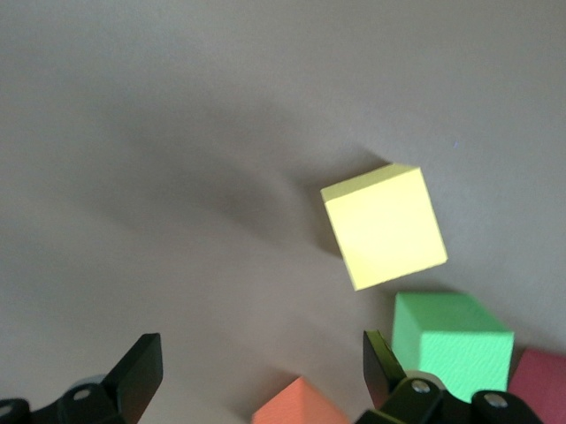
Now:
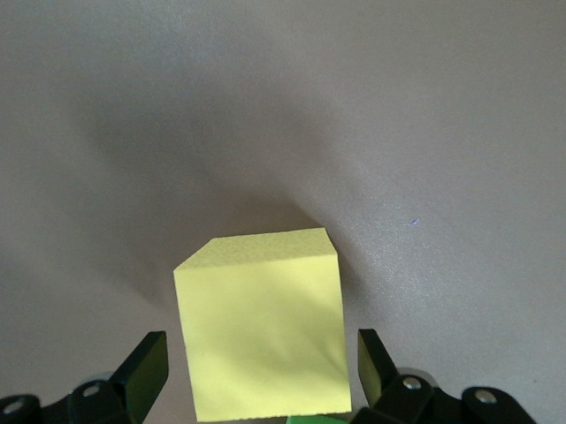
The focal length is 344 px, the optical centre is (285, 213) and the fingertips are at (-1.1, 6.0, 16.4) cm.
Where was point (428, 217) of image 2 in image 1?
[465, 140]
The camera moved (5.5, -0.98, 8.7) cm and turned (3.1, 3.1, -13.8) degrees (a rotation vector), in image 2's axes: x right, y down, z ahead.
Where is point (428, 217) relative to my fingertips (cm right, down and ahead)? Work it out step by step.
In image 1: (465, 140)
Lens distortion: small, but the parallax is too slight for a reliable depth
Estimated depth ≈ 17.6 cm
Right of the camera = (x − centre x) × depth / focal length = (428 − 285) × 17.6 / 344 = 7.3 cm
Down from the camera = (y − centre y) × depth / focal length = (217 − 213) × 17.6 / 344 = 0.2 cm
Offset = (right, down, depth) − fingertips = (7.3, 0.2, 17.6) − (-1.1, 6.0, 16.4) = (8.4, -5.8, 1.2) cm
Between the fingers? no
